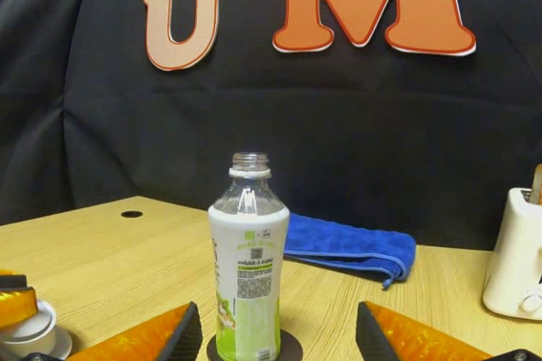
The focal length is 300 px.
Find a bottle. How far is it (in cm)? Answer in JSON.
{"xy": [249, 215], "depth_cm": 19.9}
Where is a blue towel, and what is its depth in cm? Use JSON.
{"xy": [330, 244], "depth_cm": 48.1}
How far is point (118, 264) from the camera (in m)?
0.432
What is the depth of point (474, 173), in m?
0.416
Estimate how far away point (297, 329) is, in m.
0.298
